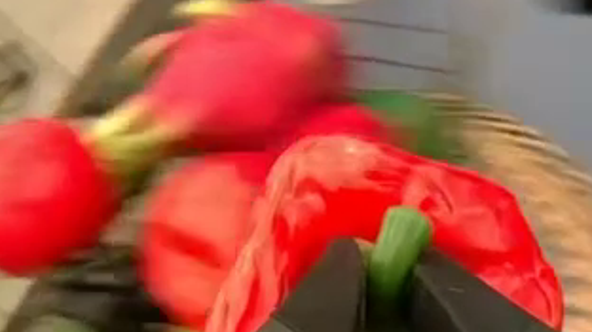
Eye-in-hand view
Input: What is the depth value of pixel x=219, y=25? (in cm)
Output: 33.5
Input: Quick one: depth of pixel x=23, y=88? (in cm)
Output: 245.5
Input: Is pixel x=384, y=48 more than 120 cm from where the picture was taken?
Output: no
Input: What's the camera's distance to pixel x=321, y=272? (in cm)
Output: 9.1
